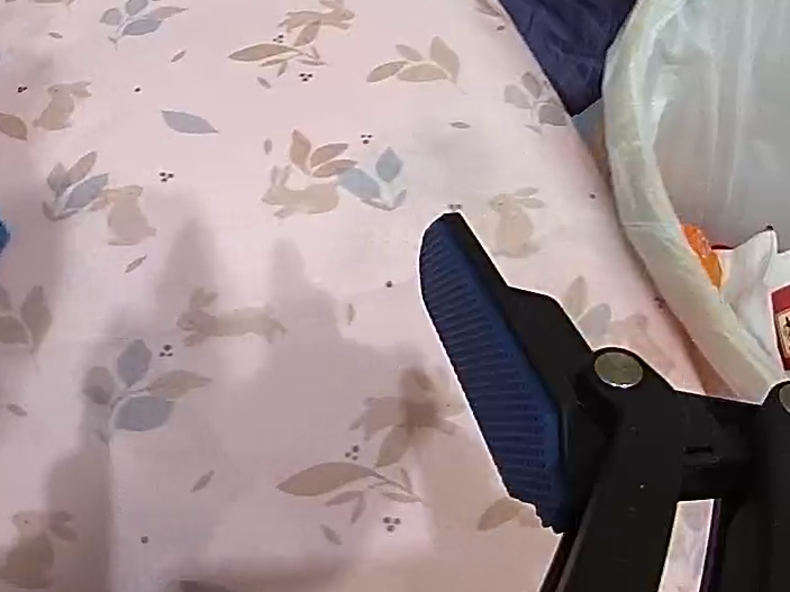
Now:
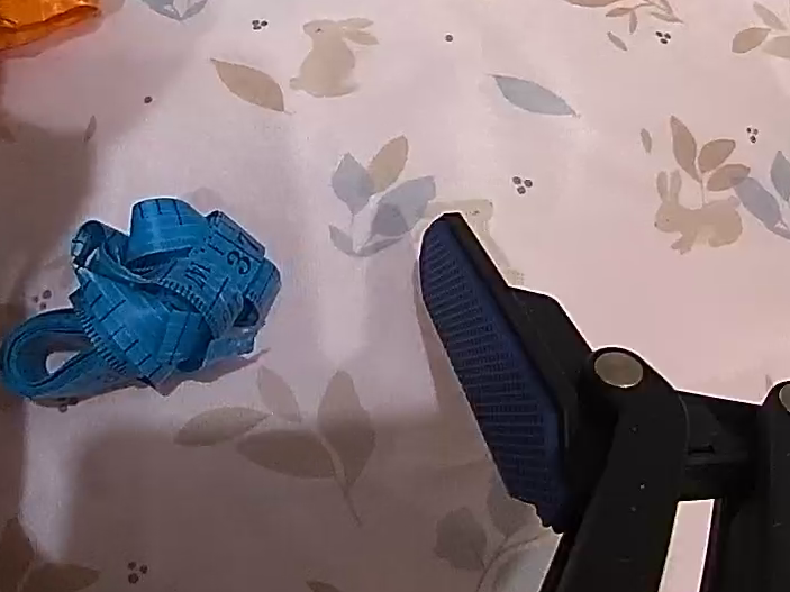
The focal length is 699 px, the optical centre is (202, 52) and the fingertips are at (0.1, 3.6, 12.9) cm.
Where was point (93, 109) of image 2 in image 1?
out of view
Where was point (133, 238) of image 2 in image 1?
out of view
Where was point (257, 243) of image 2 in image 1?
out of view
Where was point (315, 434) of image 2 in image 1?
[19, 319]
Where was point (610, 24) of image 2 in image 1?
[262, 71]
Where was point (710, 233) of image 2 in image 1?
[309, 205]
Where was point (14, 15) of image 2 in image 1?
out of view
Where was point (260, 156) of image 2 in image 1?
[7, 164]
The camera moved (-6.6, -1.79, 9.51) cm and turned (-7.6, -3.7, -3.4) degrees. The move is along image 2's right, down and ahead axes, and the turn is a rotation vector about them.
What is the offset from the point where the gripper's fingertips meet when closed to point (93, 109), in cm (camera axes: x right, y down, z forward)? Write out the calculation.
Match in image 1: out of view, so can't triangulate
Estimated depth ≈ 16.1 cm
Right of the camera = (x − centre x) × depth ÷ focal length = (93 − 202) × 16.1 ÷ 699 = -2.5 cm
Down from the camera = (y − centre y) × depth ÷ focal length = (109 − 52) × 16.1 ÷ 699 = 1.3 cm
Offset = (right, down, depth) − fingertips = (-2.5, 1.3, 16.1) − (0.1, 3.6, 12.9) = (-2.6, -2.3, 3.2) cm
Between the fingers? no
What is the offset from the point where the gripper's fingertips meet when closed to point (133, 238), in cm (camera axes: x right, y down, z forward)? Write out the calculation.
Match in image 1: out of view, so can't triangulate
Estimated depth ≈ 12.3 cm
Right of the camera = (x − centre x) × depth ÷ focal length = (133 − 202) × 12.3 ÷ 699 = -1.2 cm
Down from the camera = (y − centre y) × depth ÷ focal length = (238 − 52) × 12.3 ÷ 699 = 3.3 cm
Offset = (right, down, depth) − fingertips = (-1.2, 3.3, 12.3) − (0.1, 3.6, 12.9) = (-1.3, -0.3, -0.6) cm
Between the fingers? yes
